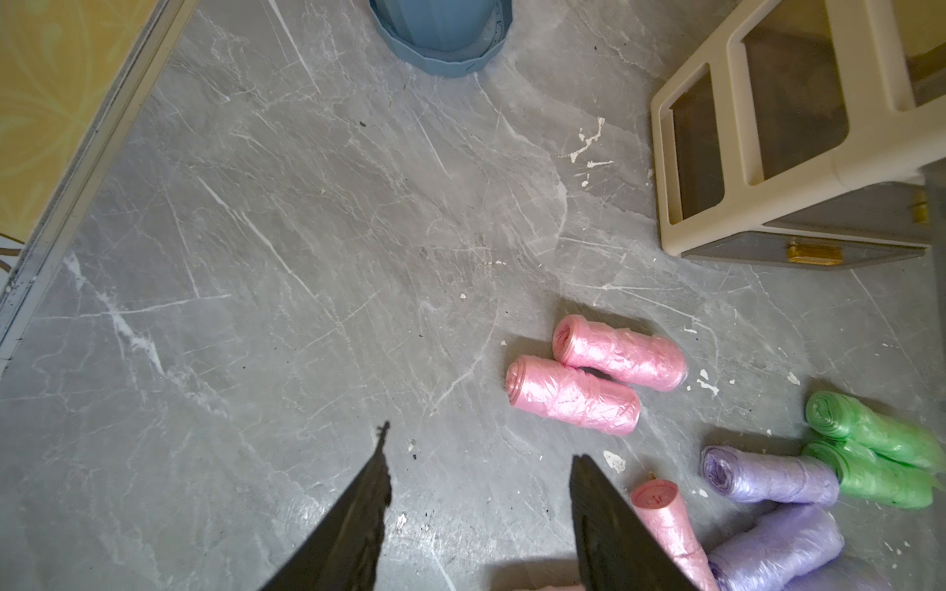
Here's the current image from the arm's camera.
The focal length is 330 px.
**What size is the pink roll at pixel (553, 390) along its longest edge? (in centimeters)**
10.4cm

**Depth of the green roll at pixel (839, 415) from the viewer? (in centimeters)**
29.3cm

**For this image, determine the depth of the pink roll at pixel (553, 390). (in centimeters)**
24.3cm

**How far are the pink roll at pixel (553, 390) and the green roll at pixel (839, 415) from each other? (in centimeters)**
27.2cm

